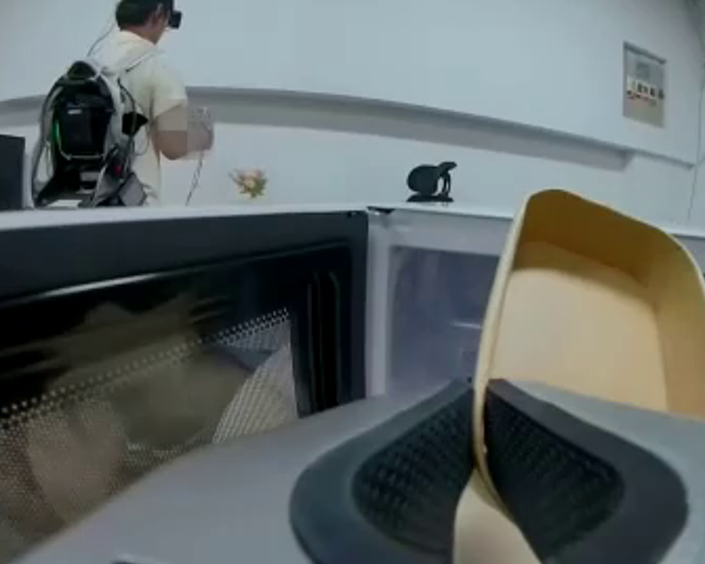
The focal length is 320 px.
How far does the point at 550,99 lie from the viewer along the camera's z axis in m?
1.36

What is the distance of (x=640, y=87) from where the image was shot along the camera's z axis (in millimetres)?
1235

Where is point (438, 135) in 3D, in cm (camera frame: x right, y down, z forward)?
(43.3, -80.2, 158.3)

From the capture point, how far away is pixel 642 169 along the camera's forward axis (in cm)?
143.3

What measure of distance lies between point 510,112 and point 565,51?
577 mm

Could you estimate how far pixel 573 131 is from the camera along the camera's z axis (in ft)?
4.57

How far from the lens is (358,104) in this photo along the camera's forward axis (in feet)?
5.14

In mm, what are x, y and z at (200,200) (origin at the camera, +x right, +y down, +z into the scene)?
(-841, -407, 1762)

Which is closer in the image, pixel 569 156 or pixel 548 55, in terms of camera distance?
pixel 548 55

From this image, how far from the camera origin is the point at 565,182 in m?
1.59

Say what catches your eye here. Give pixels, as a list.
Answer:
- container [607,316]

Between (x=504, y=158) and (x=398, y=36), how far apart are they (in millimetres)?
908

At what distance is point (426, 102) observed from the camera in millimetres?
1448

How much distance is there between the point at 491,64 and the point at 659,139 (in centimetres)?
136.9

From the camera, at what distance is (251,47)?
144.4 cm

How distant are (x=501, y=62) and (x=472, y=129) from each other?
0.42m
